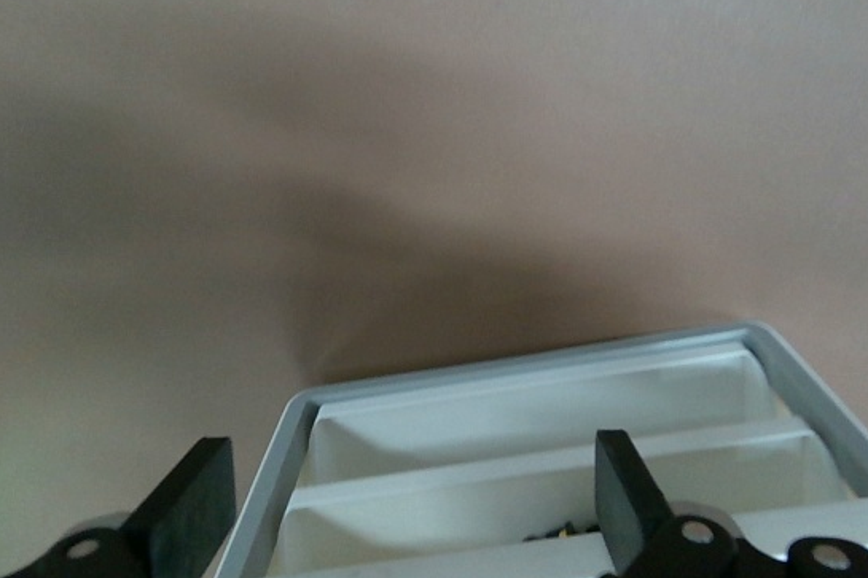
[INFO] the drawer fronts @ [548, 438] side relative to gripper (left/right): right
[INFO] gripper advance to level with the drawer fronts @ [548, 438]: 0.184 m
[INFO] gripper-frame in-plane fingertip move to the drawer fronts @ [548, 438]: right: 0.063 m and down: 0.083 m
